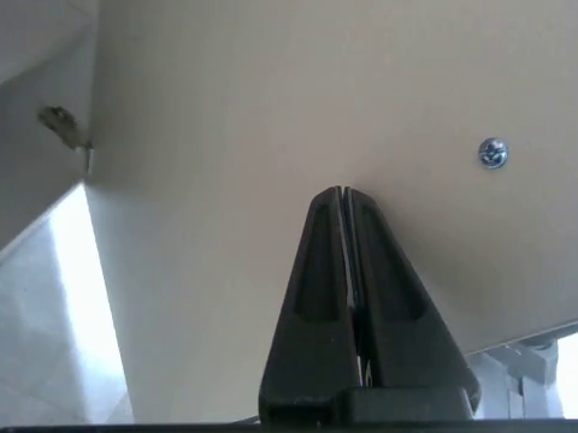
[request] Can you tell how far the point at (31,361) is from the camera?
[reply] The camera is 589 millimetres from the point at (31,361).
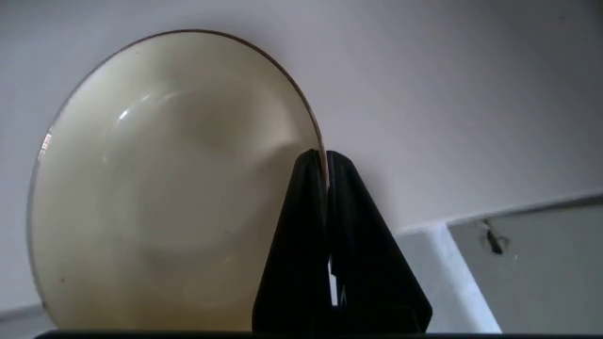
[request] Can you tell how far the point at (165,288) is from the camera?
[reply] The camera is 153 millimetres from the point at (165,288).
